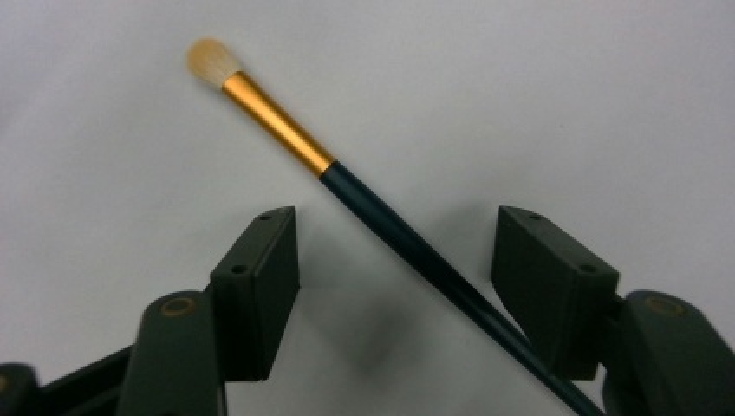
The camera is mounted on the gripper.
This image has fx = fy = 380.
<question>Using depth, how far is the makeup brush seen at (382, 215) from pixel (241, 212)? A rough figure will do.</question>
<answer>Approx. 4cm.</answer>
<question>Pixel (335, 139) — depth? A rough figure will do.</question>
<answer>Approx. 11cm.</answer>
<question>How far is the makeup brush seen at (382, 215) from where the picture was taken? A rough figure will do.</question>
<answer>Approx. 11cm.</answer>
<question>I want the depth gap: how far behind pixel (250, 363) is pixel (430, 71)? A rough figure will do.</question>
<answer>Approx. 5cm.</answer>
